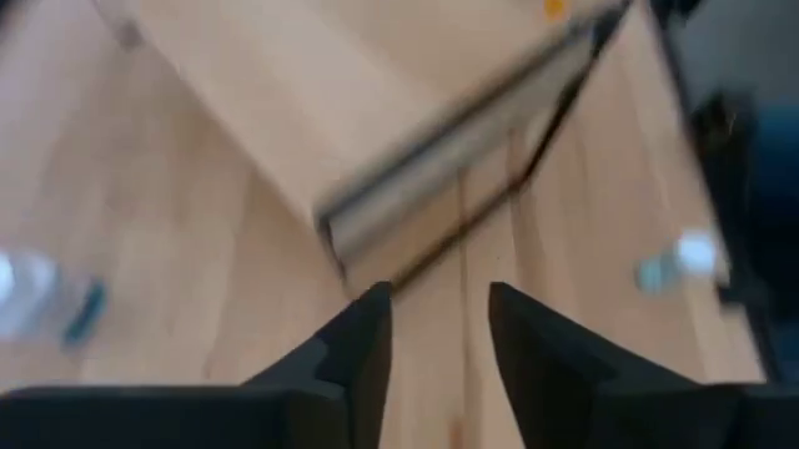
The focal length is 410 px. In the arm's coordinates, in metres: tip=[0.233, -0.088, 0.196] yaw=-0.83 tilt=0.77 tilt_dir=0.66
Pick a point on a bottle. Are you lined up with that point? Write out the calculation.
Bottle: pixel (51, 304)
Spot straight below the gripper: (396, 367)
Gap right in the image ≈ -0.239 m
Gap up in the image ≈ 0.037 m
Image right, in the arm's axes = (cos(yaw), sin(yaw)) = (cos(-0.83), sin(-0.83)) = (0.675, -0.738)
Image up, in the arm's axes = (-sin(yaw), cos(yaw)) = (0.738, 0.675)
Move = gap right × image right + gap up × image up = -0.239 × (0.675, -0.738) + 0.037 × (0.738, 0.675) = (-0.134, 0.201) m
Goal = tip + move = (0.233, -0.088) + (-0.134, 0.201) = (0.099, 0.113) m
Distance to move = √((-0.134)² + 0.201²) = 0.242 m
Lined up (within 0.02 m)? 0.242 ≥ 0.02, so no
